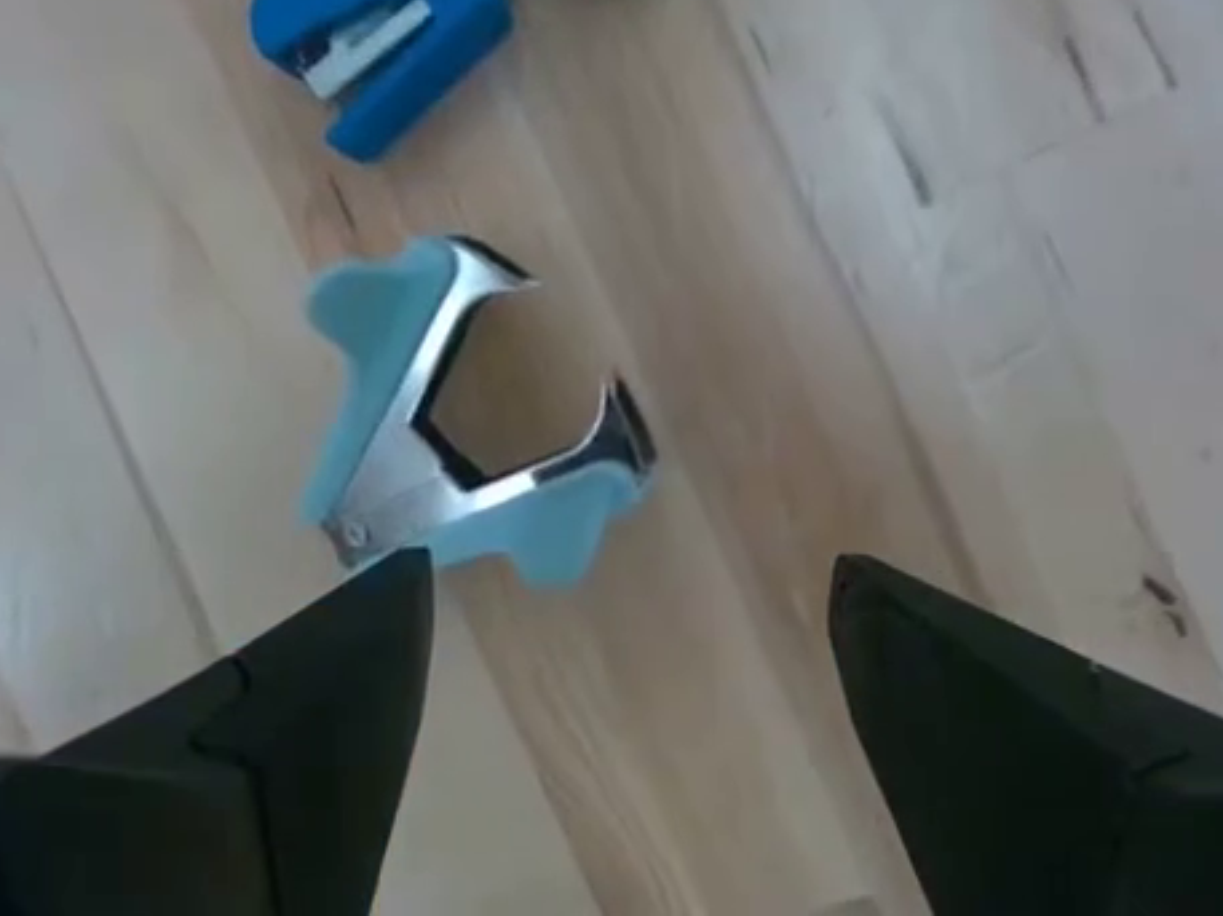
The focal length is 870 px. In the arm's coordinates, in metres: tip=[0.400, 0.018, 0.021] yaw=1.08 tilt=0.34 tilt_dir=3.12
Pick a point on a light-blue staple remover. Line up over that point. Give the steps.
Light-blue staple remover: at (397, 472)
Going straight down, the gripper lands at: (650, 543)
Offset right in the image ≈ -0.037 m
Offset up in the image ≈ 0.012 m
Image right, in the arm's axes = (cos(yaw), sin(yaw)) = (cos(1.08), sin(1.08)) = (0.471, 0.882)
Image up, in the arm's axes = (-sin(yaw), cos(yaw)) = (-0.882, 0.471)
Move = offset right * image right + offset up * image up = -0.037 * (0.471, 0.882) + 0.012 * (-0.882, 0.471) = (-0.028, -0.027) m
New position = tip + move = (0.400, 0.018) + (-0.028, -0.027) = (0.372, -0.009) m
Distance to move = sqrt((-0.028)^2 + (-0.027)^2) = 0.039 m
Lined up already (within 0.02 m)? 0.039 >= 0.02, so no
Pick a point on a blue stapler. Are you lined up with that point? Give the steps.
Blue stapler: at (386, 49)
Going straight down, the gripper lands at: (650, 543)
Offset right in the image ≈ -0.039 m
Offset up in the image ≈ 0.075 m
Image right, in the arm's axes = (cos(yaw), sin(yaw)) = (cos(1.08), sin(1.08)) = (0.471, 0.882)
Image up, in the arm's axes = (-sin(yaw), cos(yaw)) = (-0.882, 0.471)
Move = offset right * image right + offset up * image up = -0.039 * (0.471, 0.882) + 0.075 * (-0.882, 0.471) = (-0.085, 0.001) m
New position = tip + move = (0.400, 0.018) + (-0.085, 0.001) = (0.315, 0.019) m
Distance to move = sqrt((-0.085)^2 + 0.001^2) = 0.085 m
Lined up (within 0.02 m)? 0.085 >= 0.02, so no
